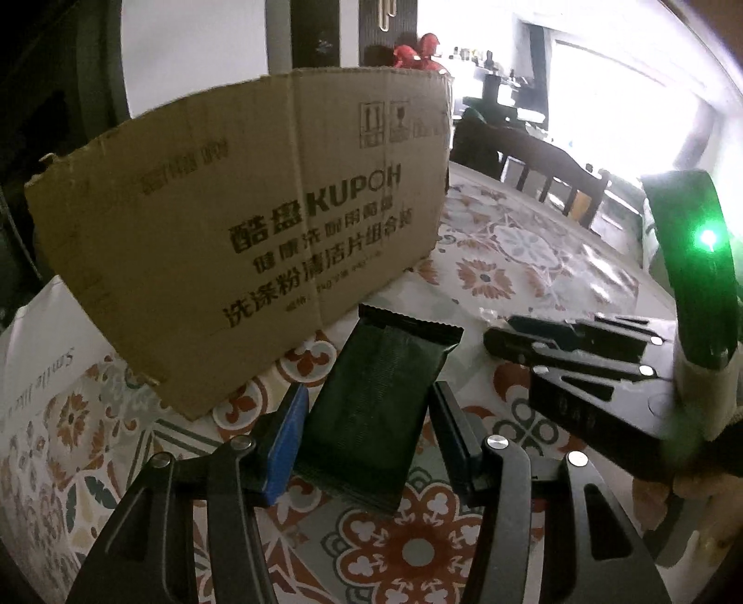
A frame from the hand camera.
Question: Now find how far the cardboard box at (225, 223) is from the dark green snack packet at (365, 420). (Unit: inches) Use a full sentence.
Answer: A straight line from the dark green snack packet at (365, 420) to the cardboard box at (225, 223) would be 3.8 in long.

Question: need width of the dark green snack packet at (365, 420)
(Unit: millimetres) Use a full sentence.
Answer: Width-wise, the dark green snack packet at (365, 420) comes in at 45 mm.

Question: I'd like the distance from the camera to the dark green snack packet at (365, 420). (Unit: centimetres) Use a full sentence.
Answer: The depth of the dark green snack packet at (365, 420) is 11.1 cm.

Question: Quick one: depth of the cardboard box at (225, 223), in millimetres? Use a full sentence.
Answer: Along the camera's viewing axis, the cardboard box at (225, 223) is 96 mm out.

